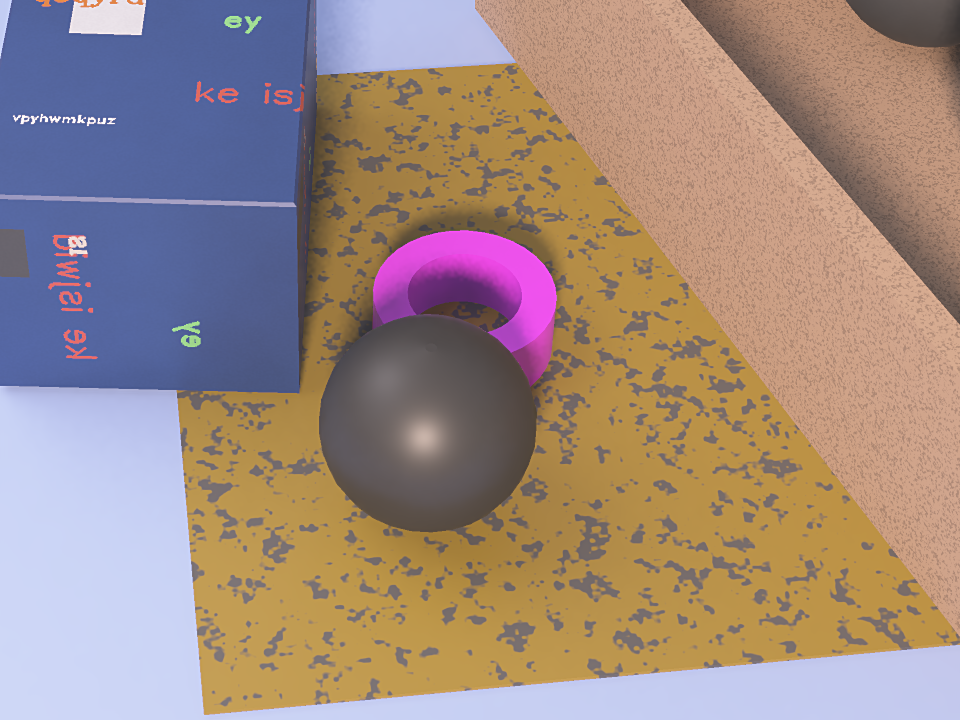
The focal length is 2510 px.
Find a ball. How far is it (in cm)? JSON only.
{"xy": [427, 423], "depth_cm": 62.3}
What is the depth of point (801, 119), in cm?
78.1
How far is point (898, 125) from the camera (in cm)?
78.1
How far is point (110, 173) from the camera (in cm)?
64.8
